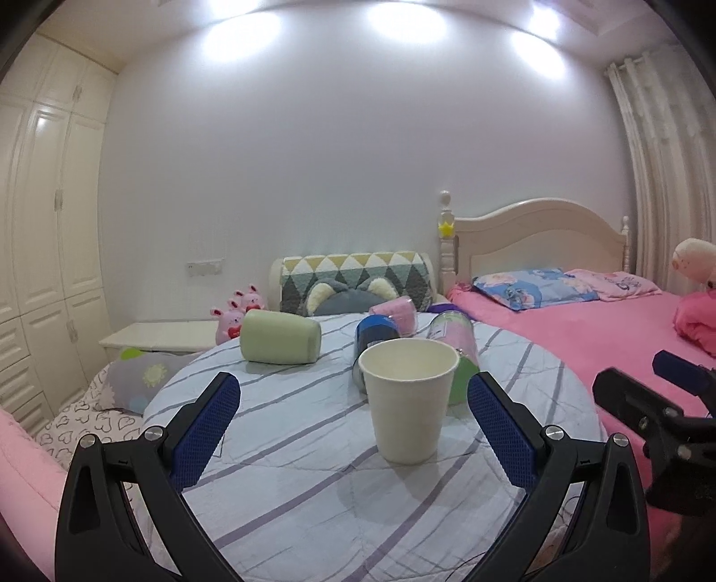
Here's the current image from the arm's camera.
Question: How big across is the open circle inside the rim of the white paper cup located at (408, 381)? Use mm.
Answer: ~68 millimetres

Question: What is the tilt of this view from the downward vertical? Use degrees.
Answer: ~78°

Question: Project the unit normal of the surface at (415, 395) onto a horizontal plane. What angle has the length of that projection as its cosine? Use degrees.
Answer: ~8°

